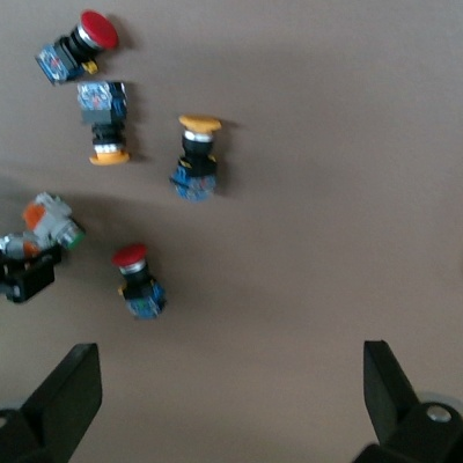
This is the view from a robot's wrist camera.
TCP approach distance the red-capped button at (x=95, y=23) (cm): 26.6
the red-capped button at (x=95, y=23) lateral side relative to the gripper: left
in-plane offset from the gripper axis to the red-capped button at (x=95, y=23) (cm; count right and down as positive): -13.8, -17.9
